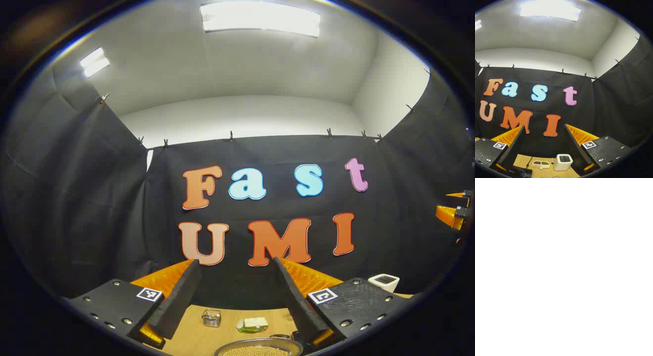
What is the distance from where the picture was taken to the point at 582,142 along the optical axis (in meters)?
0.088

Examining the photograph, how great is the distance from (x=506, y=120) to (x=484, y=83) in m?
0.682

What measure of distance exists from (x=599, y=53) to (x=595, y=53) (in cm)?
25.2

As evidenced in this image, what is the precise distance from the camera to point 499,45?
1718 mm

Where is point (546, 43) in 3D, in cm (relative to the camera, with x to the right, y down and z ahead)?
(-45.6, -169.1, 211.6)

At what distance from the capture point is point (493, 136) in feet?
1.496

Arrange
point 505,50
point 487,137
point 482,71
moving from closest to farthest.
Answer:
point 487,137, point 482,71, point 505,50

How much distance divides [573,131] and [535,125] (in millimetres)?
733

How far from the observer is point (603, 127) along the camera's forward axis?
734 millimetres

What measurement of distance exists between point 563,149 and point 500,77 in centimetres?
132.5

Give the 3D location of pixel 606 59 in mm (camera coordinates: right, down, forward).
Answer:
(1295, -927, 1912)

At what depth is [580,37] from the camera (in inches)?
73.76

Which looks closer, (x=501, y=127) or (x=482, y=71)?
(x=501, y=127)

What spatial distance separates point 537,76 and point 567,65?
155.9 cm

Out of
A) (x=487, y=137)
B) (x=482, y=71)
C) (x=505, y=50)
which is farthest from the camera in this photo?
(x=505, y=50)

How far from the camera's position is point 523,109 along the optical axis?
0.716 m

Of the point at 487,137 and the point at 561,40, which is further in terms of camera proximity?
the point at 561,40

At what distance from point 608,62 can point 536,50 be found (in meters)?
2.289

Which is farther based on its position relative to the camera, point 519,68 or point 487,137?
point 519,68

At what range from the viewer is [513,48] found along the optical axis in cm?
200.7

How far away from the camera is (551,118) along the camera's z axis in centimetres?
77.3

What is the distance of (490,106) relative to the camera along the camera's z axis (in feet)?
1.895

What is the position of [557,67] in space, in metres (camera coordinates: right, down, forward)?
(-0.159, -0.691, 2.186)
